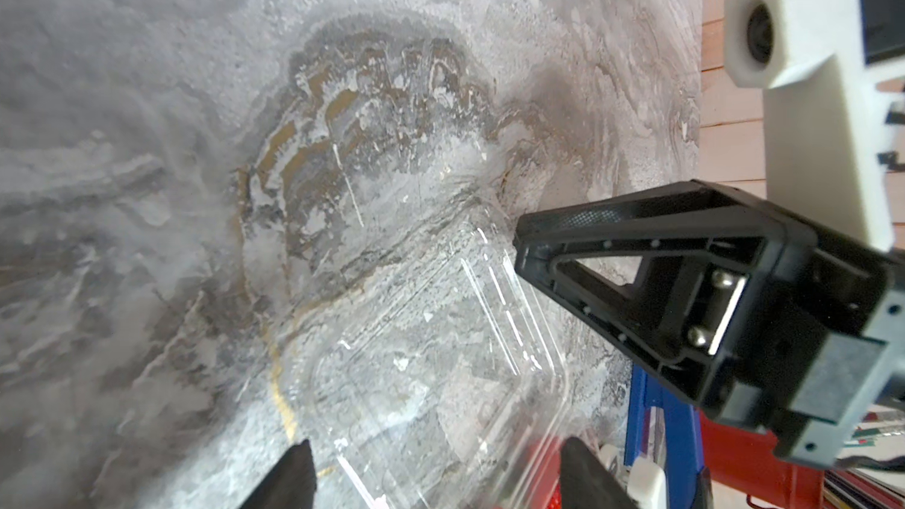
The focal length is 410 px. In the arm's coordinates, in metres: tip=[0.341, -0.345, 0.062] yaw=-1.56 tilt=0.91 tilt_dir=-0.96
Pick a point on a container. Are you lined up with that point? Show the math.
Container: pixel (436, 396)
Where the gripper would land if lowered straight down: (331, 400)
Error right in the image ~ 0.048 m
Error up in the image ~ -0.013 m
Image right, in the arm's axes = (cos(yaw), sin(yaw)) = (cos(-1.56), sin(-1.56)) = (0.011, -1.000)
Image up, in the arm's axes = (-sin(yaw), cos(yaw)) = (1.000, 0.011)
Move = error right * image right + error up * image up = 0.048 * (0.011, -1.000) + (-0.013) * (1.000, 0.011) = (-0.012, -0.048) m
New position = tip + move = (0.341, -0.345) + (-0.012, -0.048) = (0.329, -0.393) m
Length of the move = sqrt((-0.012)**2 + (-0.048)**2) = 0.049 m
Lined up (within 0.02 m)? 0.049 >= 0.02, so no
